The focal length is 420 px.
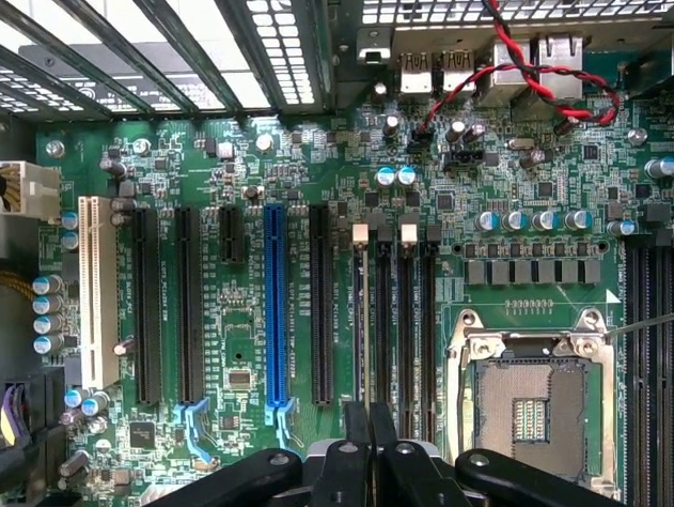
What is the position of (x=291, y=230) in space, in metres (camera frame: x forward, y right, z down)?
(0.197, -0.021, -0.011)

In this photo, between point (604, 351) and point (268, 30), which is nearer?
point (268, 30)

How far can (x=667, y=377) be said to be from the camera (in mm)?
190

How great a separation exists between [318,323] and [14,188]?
5.54 inches

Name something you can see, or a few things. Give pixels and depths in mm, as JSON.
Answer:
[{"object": "ram", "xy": [361, 318], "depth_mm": 195}]

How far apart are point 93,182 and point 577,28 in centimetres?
21.7

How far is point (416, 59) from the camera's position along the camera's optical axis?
17.8 cm

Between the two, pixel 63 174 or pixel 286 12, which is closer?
pixel 286 12

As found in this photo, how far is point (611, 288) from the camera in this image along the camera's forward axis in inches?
7.56

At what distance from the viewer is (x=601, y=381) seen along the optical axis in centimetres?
19.2

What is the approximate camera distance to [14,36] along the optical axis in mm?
126

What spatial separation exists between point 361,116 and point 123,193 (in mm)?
117

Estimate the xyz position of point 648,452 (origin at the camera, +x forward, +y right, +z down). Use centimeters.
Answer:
(19.1, 14.3, 9.1)

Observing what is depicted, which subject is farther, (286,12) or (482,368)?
(482,368)

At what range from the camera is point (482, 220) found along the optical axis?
187mm

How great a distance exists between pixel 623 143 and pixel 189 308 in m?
0.214

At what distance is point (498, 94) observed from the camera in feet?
0.581

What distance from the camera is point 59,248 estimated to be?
19.8 cm
